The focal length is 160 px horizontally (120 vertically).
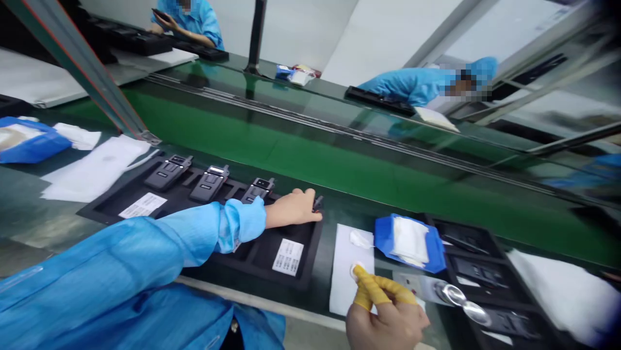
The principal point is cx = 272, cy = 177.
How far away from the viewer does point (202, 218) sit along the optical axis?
232 mm

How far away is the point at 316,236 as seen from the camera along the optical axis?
357mm

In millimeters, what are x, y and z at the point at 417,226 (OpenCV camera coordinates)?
(373, 168, 402)

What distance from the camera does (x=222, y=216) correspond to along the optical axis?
245 millimetres

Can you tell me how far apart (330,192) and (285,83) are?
1042 millimetres

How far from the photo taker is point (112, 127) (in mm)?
455

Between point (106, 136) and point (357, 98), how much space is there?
137.4 cm

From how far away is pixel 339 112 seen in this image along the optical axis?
1796 mm

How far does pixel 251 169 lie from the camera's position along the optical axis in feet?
1.610

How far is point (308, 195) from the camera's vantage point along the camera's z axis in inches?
13.23

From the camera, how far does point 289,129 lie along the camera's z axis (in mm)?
2023

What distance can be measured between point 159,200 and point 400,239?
0.585 metres

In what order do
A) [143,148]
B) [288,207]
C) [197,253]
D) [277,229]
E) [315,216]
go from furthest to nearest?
[143,148] > [277,229] > [315,216] > [288,207] > [197,253]

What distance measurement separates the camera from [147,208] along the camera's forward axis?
0.356m

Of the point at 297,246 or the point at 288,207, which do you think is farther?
the point at 297,246

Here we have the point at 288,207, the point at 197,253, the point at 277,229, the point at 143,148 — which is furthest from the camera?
the point at 143,148

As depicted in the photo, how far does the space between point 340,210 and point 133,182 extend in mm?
545

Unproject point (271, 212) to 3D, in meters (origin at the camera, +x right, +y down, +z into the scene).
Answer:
(-0.002, 0.083, 0.278)

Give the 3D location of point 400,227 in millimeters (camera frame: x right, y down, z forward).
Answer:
(317, 164, 387)

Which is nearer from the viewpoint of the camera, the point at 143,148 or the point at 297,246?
the point at 297,246

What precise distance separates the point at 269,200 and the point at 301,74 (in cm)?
118.9

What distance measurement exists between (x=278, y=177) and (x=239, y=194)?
0.149 meters
